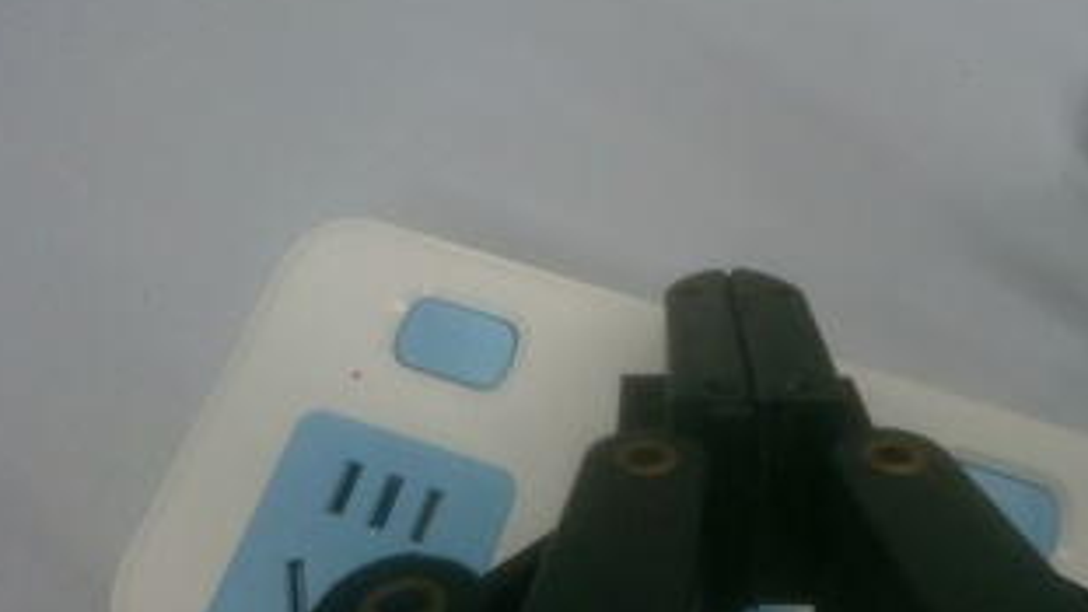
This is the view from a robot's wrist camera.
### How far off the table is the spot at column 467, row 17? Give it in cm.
0.0 centimetres

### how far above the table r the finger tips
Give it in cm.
3.6 centimetres

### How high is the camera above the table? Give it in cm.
14.3 centimetres

